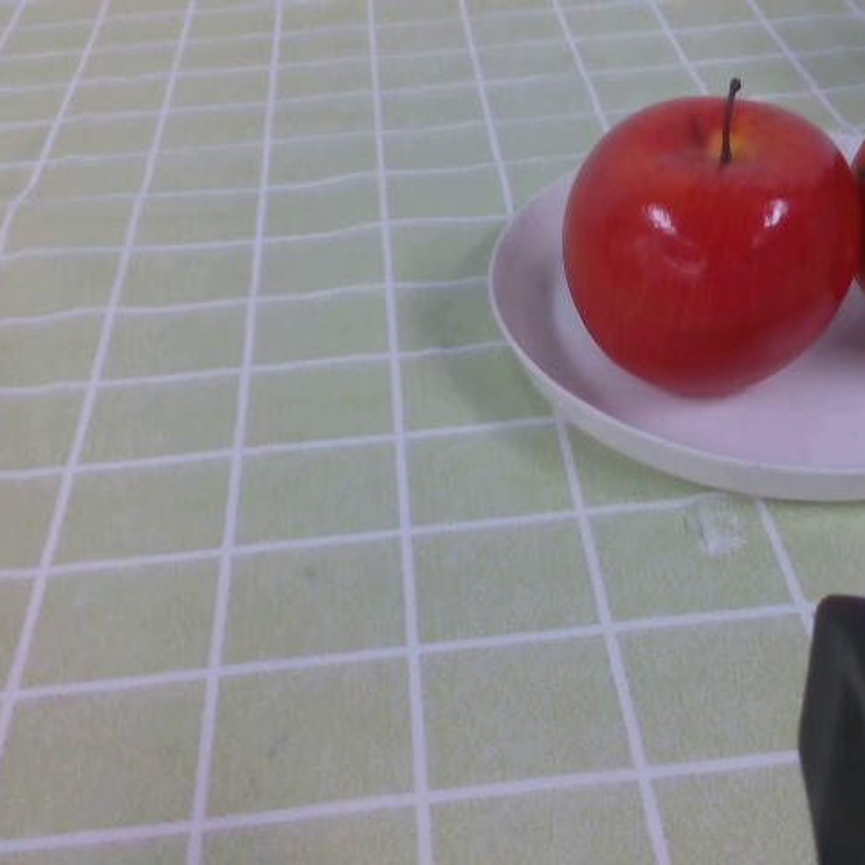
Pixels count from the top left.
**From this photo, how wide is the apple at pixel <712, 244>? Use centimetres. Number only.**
7.9

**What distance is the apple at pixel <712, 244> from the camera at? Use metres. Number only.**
0.276

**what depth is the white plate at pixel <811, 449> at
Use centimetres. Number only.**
30.3

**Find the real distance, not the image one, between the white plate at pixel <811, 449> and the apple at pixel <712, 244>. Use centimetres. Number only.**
6.7

